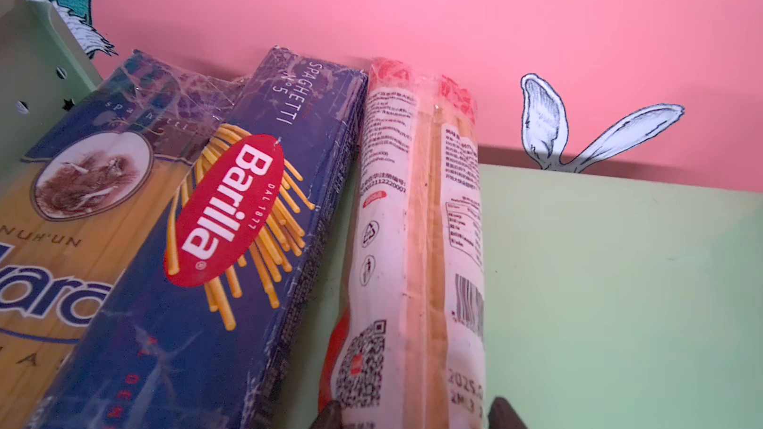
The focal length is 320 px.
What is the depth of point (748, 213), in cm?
23.1
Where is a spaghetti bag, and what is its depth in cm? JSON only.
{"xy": [405, 359], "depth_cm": 9.0}
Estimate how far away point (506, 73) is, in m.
0.29
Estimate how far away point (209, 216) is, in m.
0.13
